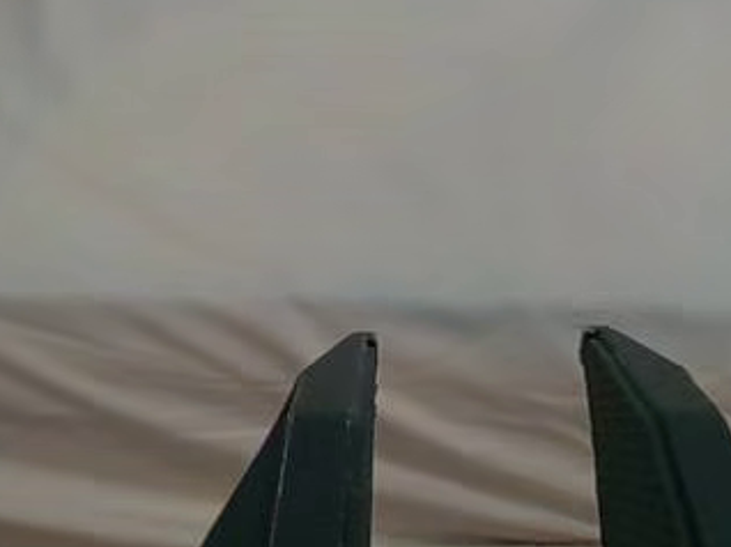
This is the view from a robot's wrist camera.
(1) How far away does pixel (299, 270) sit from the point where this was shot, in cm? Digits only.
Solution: 41.6
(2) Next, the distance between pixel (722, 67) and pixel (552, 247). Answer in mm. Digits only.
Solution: 192
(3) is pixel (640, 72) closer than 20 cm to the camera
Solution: Nope.
